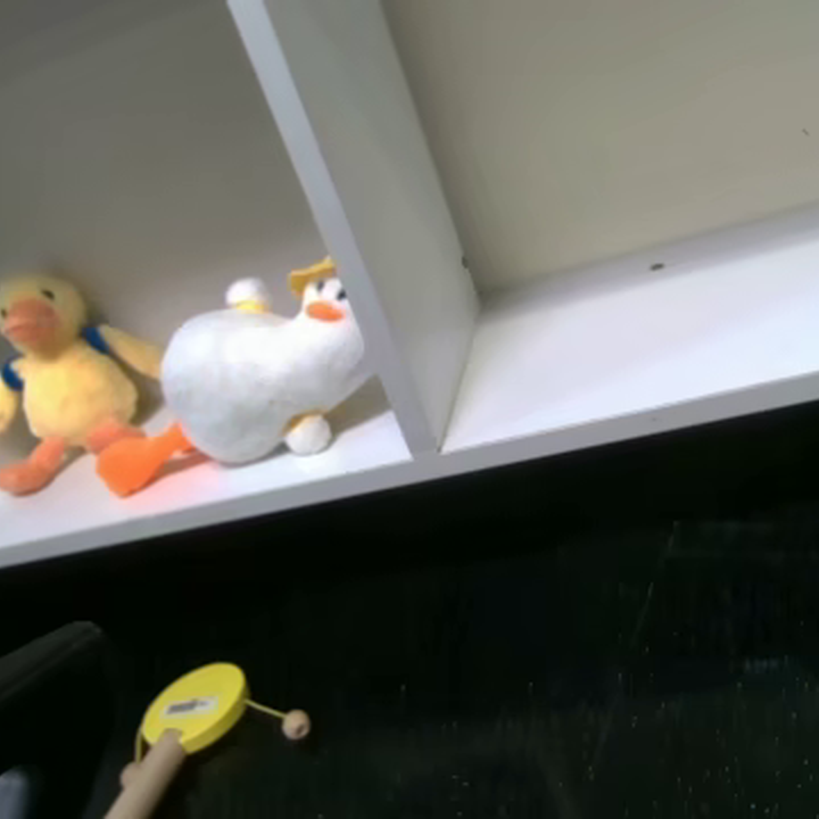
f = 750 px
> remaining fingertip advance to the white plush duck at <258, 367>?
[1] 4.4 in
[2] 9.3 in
2
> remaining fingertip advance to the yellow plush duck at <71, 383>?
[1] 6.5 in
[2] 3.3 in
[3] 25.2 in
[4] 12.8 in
4
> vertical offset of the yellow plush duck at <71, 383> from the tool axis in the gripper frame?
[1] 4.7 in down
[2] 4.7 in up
1
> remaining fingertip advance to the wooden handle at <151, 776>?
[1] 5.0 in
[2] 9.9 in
1
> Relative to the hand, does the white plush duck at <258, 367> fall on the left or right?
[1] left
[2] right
1
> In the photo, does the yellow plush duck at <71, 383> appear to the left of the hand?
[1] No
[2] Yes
2
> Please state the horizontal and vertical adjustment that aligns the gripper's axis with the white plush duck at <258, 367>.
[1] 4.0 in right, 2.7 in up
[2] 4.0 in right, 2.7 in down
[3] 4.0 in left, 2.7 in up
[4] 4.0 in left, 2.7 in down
4
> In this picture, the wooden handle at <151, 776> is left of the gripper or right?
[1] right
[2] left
2
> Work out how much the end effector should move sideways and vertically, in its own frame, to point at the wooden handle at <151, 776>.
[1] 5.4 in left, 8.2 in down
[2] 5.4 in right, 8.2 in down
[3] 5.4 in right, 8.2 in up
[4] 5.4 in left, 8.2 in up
1
